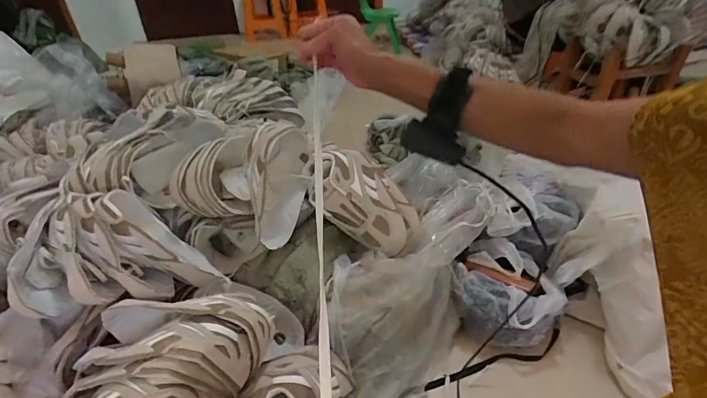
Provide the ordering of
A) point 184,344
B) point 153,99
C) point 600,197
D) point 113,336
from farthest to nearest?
point 153,99 > point 600,197 > point 113,336 > point 184,344

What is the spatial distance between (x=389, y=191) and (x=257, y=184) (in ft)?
0.920

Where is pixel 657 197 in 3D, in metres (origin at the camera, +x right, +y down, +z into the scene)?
(0.227, -0.001, 0.290)

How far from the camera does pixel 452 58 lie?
2034 millimetres

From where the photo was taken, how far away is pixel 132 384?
20.44 inches

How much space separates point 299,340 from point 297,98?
1410 mm

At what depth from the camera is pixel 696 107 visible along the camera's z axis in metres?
0.261

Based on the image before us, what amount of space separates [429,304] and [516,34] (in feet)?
7.559

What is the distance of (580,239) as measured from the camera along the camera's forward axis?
86.0 centimetres

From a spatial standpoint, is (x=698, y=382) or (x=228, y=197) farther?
(x=228, y=197)

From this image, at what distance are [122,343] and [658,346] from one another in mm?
932

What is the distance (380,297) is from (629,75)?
1.239 metres

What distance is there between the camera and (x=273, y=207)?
2.705ft

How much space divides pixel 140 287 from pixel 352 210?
15.89 inches

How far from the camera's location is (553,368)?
763 millimetres

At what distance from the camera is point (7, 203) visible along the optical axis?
80.8 cm

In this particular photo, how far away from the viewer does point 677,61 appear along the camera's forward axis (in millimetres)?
1416

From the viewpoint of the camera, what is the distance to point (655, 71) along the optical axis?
4.530 ft

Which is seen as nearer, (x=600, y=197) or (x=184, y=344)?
(x=184, y=344)

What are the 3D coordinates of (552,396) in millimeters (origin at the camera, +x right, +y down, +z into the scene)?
(373, 368, 724)

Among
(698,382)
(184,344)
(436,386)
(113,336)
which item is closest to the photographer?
(698,382)

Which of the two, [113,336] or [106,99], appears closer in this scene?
[113,336]

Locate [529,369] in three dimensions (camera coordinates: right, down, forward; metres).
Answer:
(0.350, 0.339, 0.768)
